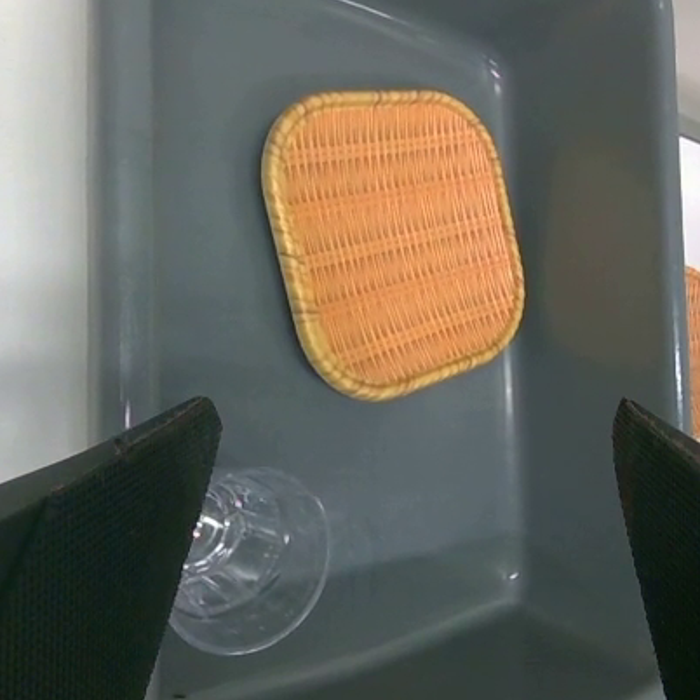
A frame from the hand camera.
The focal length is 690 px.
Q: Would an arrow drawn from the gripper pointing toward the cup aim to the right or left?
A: left
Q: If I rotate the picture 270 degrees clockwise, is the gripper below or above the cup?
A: above
